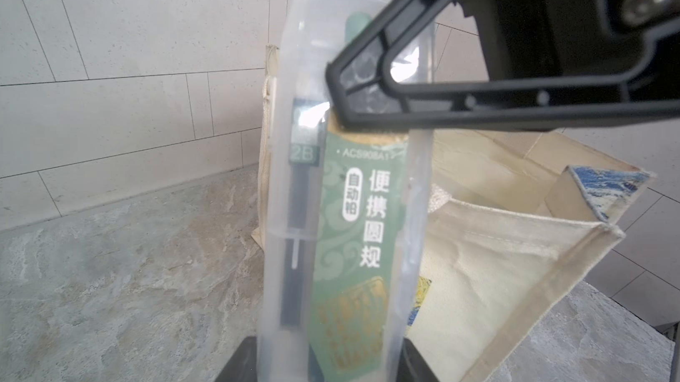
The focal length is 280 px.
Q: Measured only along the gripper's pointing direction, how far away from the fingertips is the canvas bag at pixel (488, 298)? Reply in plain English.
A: The gripper's remaining advance to be level with the canvas bag at pixel (488, 298) is 8.0cm.
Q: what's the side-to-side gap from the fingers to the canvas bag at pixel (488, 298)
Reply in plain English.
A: The off-center distance of the canvas bag at pixel (488, 298) from the gripper centerline is 11.5cm right.
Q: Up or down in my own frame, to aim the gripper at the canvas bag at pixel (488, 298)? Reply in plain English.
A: In gripper coordinates, the vertical direction toward the canvas bag at pixel (488, 298) is down.
